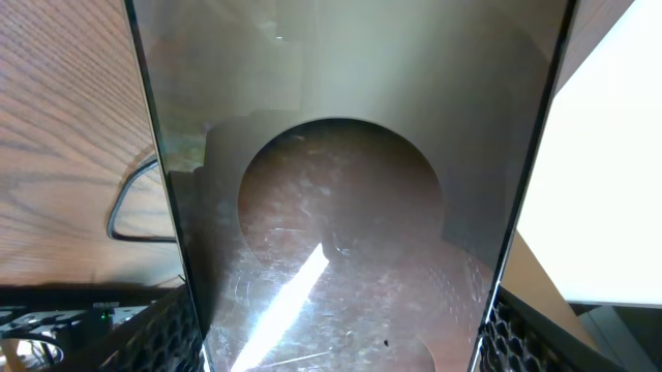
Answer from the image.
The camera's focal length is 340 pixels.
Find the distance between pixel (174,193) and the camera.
Looking through the camera, pixel (174,193) is about 7.4 cm away.
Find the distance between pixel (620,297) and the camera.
Looking through the camera, pixel (620,297) is about 63.7 cm away.
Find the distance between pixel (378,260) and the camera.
Looking through the camera, pixel (378,260) is about 8.2 cm away.
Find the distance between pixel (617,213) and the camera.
Looking through the camera, pixel (617,213) is about 53.9 cm away.
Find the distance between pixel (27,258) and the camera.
Looking through the camera, pixel (27,258) is about 31.7 cm away.
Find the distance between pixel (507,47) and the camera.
Looking through the camera, pixel (507,47) is about 6.3 cm away.
